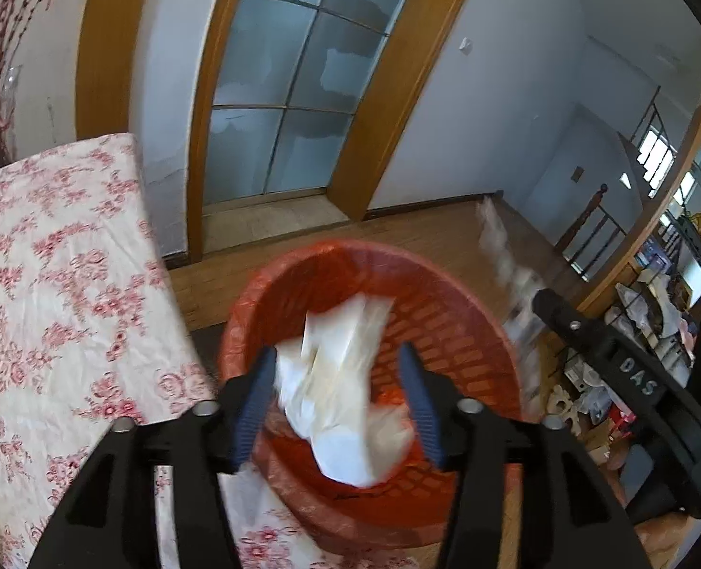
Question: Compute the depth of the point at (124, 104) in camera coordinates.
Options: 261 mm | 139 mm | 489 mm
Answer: 489 mm

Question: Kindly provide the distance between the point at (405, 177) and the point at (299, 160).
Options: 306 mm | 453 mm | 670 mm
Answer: 670 mm

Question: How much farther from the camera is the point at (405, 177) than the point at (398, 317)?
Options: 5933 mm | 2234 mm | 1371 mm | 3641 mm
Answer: 1371 mm

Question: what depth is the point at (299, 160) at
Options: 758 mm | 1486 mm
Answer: 1486 mm

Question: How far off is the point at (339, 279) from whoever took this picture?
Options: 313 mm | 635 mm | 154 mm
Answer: 313 mm

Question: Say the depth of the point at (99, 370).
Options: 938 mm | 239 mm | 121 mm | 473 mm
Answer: 121 mm

